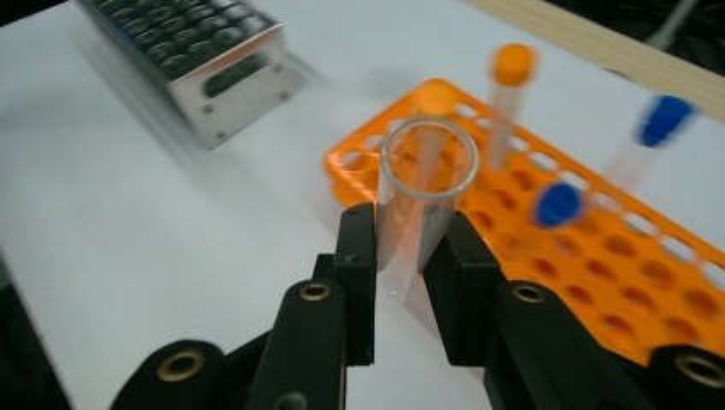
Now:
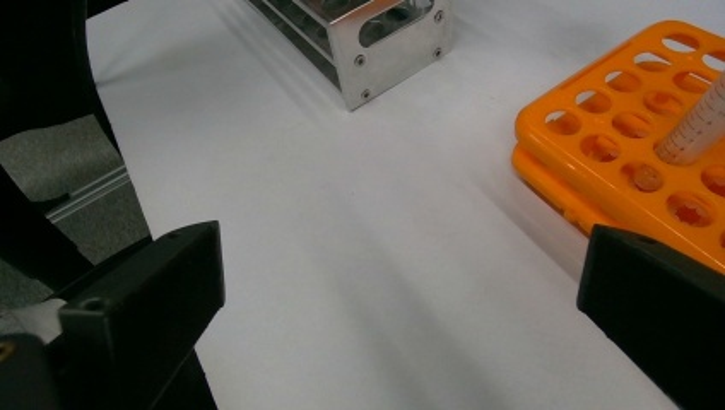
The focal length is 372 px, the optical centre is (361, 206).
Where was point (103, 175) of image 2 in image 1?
out of view
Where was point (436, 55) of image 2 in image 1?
[283, 98]
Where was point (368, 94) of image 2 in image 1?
[223, 135]
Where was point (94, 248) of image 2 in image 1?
out of view
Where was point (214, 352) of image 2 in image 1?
[79, 378]
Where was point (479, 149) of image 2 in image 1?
[313, 178]
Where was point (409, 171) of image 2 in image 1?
[256, 201]
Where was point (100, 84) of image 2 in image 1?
out of view
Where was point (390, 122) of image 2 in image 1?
[243, 158]
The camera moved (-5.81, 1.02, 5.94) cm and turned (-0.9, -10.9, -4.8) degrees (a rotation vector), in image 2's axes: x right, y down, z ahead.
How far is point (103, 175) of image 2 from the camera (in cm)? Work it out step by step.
In image 1: out of view, so can't triangulate
Depth by eye ≈ 127.6 cm
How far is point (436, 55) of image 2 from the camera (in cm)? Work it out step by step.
In image 1: (283, 98)
Lens distortion: small
Corrected for the turn = (283, 98) rotated by (0.9, 10.9, 4.8) degrees = (364, 91)
Parallax in x = 364 - 436 = -72 px
Pixels from centre = 364 - 361 = 3 px
Depth = (focal length · move right - pixels from centre · move ahead) / parallax = (372 · (-5.81) - 3 · 5.94) / (-72) = (-2161.32 - 17.82) / (-72) = -2179.14 / (-72) = 30.3 cm
